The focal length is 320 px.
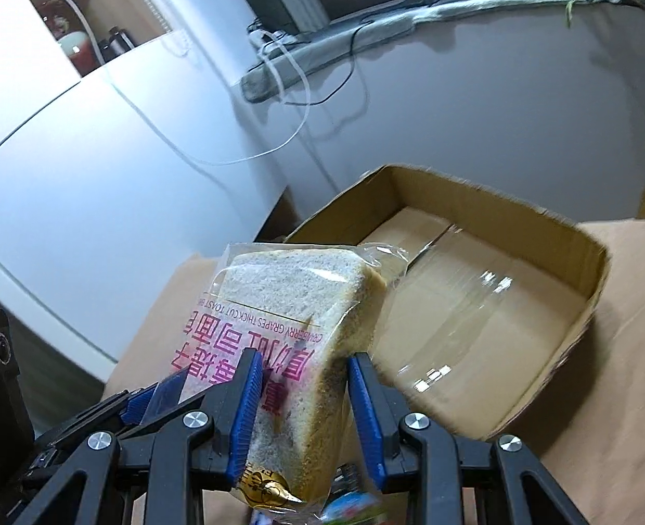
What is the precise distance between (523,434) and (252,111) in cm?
80.3

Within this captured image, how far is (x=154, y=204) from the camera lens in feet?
1.701

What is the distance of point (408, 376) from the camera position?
0.232 m

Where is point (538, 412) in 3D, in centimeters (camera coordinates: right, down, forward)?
(15.4, 10.1, 17.0)

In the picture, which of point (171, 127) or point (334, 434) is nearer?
point (334, 434)

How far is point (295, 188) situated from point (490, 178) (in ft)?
1.689

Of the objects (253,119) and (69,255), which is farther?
(253,119)

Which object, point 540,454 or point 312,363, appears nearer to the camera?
point 312,363

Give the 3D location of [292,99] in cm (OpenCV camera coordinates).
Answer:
(-6.4, -37.2, 66.2)

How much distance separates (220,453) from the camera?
0.067 metres

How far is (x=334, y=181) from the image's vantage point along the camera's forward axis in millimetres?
817

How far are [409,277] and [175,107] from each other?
0.566m

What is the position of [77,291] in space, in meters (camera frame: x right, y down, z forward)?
(-0.372, 0.041, 0.383)

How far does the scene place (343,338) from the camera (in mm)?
117

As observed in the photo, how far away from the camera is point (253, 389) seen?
0.100 metres

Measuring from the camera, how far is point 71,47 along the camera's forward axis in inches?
16.40

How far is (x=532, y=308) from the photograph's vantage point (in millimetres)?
219

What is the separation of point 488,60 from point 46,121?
772 millimetres

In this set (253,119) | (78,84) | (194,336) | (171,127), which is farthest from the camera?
(253,119)

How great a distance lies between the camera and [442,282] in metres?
0.281

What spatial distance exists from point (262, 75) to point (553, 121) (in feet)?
2.079

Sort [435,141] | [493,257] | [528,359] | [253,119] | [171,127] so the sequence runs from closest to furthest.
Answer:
[528,359] → [493,257] → [171,127] → [435,141] → [253,119]

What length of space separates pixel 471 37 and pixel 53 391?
101.4cm
